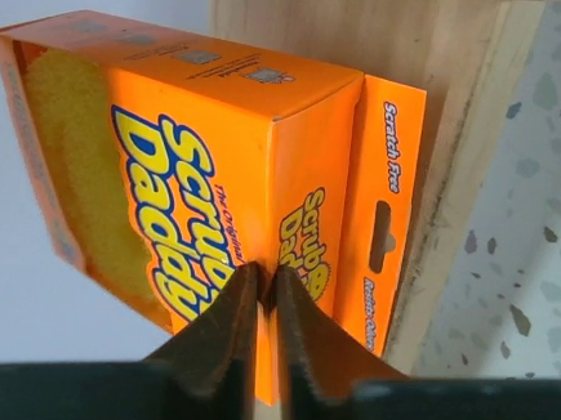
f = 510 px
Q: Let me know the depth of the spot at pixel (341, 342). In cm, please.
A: 9.0 centimetres
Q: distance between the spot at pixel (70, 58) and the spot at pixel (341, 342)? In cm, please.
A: 11.3 centimetres
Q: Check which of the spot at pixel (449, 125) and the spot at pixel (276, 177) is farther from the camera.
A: the spot at pixel (449, 125)
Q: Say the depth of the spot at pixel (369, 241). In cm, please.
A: 15.5 centimetres
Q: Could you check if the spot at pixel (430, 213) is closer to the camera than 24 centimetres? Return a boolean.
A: true
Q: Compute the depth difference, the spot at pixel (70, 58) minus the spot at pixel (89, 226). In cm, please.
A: -4.2 centimetres
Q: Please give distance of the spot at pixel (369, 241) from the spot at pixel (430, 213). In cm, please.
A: 2.0 centimetres
